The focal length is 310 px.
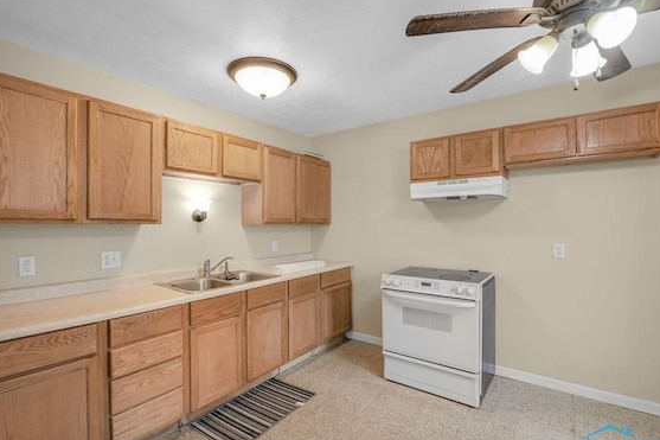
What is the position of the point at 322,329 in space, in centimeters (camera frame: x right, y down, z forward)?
(-7, 118, 333)

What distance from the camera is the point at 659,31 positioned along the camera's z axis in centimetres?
193

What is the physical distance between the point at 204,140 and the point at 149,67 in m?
0.62

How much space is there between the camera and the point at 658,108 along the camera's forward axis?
2085mm

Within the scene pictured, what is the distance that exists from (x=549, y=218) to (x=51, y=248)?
3.80 m

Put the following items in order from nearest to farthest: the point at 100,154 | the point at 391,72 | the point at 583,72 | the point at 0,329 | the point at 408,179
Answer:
the point at 0,329, the point at 583,72, the point at 100,154, the point at 391,72, the point at 408,179

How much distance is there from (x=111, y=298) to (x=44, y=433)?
760mm

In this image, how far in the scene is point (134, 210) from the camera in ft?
7.31

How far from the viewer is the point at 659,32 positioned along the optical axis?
1.94 metres

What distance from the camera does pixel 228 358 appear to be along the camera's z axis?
7.82 feet

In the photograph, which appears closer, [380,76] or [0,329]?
[0,329]

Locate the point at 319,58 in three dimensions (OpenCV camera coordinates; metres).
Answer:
(-0.07, -1.13, 2.23)

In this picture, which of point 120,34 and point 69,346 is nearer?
point 69,346

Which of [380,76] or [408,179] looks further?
[408,179]

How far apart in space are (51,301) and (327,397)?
6.75 feet

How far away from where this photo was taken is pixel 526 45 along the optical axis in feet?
5.06

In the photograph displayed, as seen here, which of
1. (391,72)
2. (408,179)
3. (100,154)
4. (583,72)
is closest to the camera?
(583,72)

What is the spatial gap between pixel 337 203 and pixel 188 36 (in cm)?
241

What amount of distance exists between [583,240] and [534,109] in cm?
119

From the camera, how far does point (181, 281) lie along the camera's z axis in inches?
104

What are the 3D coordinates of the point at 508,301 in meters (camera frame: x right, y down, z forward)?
(1.65, 0.76, 2.82)

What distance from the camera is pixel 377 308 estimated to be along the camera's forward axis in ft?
11.8

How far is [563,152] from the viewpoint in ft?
7.82
